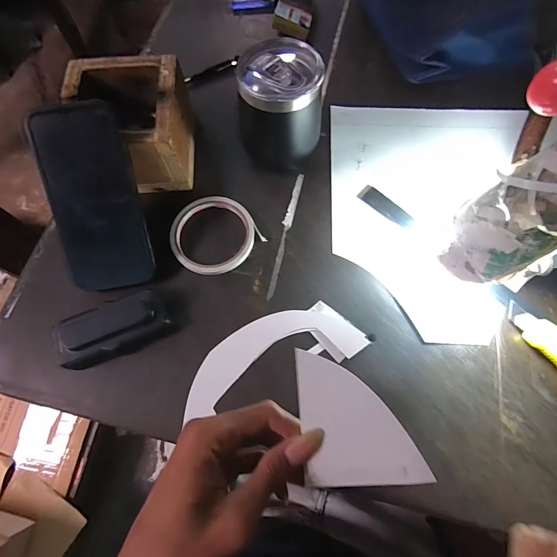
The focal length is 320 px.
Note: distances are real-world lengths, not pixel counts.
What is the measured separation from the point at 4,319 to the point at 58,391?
0.327ft

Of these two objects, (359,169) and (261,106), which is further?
(359,169)

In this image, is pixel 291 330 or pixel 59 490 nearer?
pixel 291 330

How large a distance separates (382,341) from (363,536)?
0.270 metres

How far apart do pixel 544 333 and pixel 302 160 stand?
0.985ft

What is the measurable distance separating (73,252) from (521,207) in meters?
0.381

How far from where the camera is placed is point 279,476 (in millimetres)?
205

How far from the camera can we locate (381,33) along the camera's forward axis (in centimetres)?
45.9

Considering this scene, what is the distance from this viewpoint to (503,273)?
0.863 ft

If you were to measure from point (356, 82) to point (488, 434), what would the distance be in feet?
1.439

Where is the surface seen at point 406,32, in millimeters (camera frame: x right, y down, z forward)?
(177, -340, 448)

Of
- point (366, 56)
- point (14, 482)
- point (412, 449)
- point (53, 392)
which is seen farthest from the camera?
point (14, 482)

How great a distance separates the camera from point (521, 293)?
33.7 cm

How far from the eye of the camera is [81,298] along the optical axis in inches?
12.72

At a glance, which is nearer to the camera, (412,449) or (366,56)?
(412,449)

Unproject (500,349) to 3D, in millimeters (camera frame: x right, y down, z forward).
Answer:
(218, 70, 318)

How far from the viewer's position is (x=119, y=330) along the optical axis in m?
0.304

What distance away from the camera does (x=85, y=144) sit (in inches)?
12.04

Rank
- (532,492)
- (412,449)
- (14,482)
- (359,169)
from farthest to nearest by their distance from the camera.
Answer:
(14,482), (359,169), (532,492), (412,449)

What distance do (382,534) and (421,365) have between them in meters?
0.255

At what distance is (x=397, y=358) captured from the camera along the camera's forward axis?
0.315 metres

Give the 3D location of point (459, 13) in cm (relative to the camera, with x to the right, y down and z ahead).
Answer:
(22.9, -33.7, 41.2)

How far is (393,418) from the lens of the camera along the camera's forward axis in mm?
220
